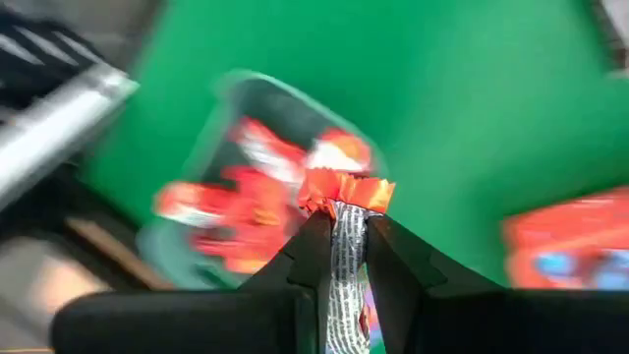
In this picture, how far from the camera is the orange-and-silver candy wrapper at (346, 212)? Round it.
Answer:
approx. 10 cm
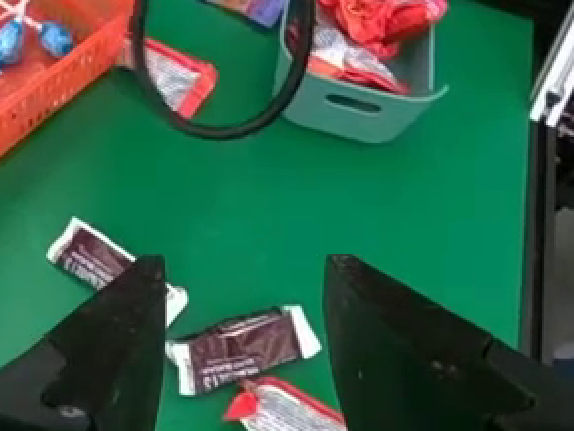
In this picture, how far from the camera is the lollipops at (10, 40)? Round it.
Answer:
approx. 38 cm
